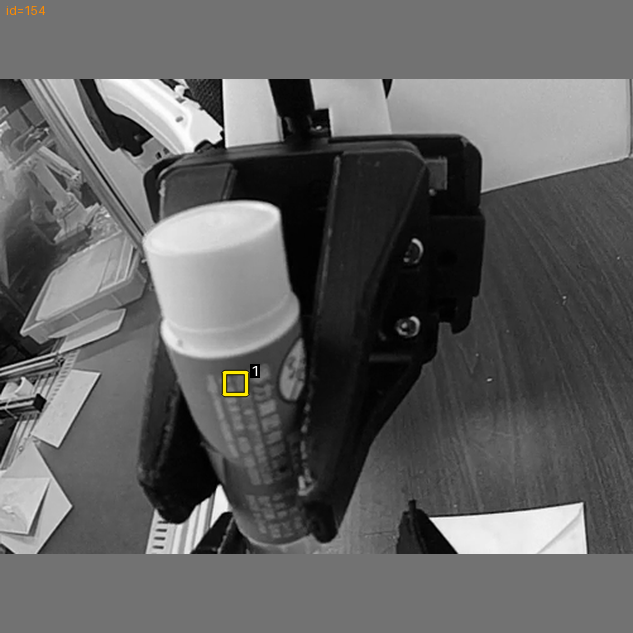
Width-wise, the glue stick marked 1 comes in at two centimetres.
